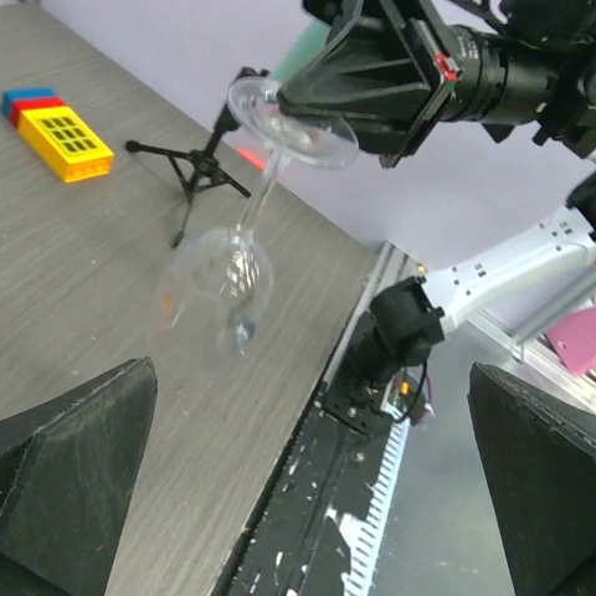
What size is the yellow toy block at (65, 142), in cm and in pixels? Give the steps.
Real size ≈ 10.7 cm
Endpoints: (34, 109), (96, 176)
Size in pixels = √((96 - 34)² + (176 - 109)²) = 91 px
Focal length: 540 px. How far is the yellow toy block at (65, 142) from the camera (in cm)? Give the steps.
Distance = focal length × real size / size in pixels = 540 × 10.7 / 91 = 63.5 cm
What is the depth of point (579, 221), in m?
0.59
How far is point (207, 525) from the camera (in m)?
0.48
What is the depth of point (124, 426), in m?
0.13
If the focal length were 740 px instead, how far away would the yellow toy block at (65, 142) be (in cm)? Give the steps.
Distance = focal length × real size / size in pixels = 740 × 10.7 / 91 = 87.0 cm
